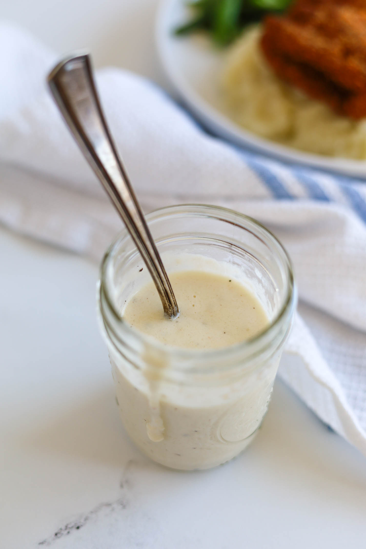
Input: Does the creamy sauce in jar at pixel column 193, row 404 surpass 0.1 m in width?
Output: nope
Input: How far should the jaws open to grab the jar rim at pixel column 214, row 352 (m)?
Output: 0.069 m
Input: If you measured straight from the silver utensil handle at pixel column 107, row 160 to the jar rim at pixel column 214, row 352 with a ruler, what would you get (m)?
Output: 0.079 m
